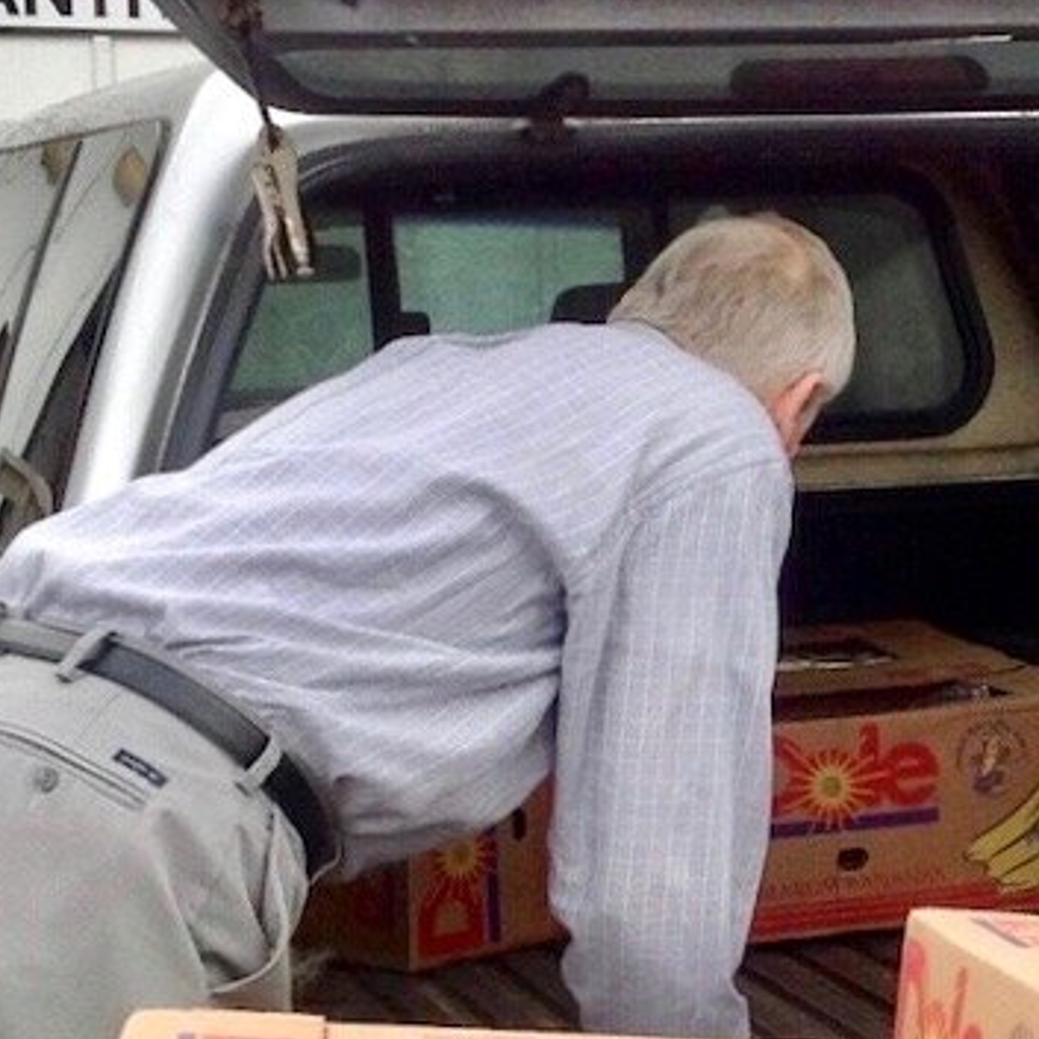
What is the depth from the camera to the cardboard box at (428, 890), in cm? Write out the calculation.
Edges: (299, 947), (548, 834)
Physical size parallel to the image plane ~ 37.8 cm
Size in pixels = sqrt((548 - 299)**2 + (947 - 834)**2) = 273 px
Focal length ~ 3320 px
Distance from the camera = focal length * physical size / size in pixels = 3320 * 37.8 / 273 = 459.7 cm
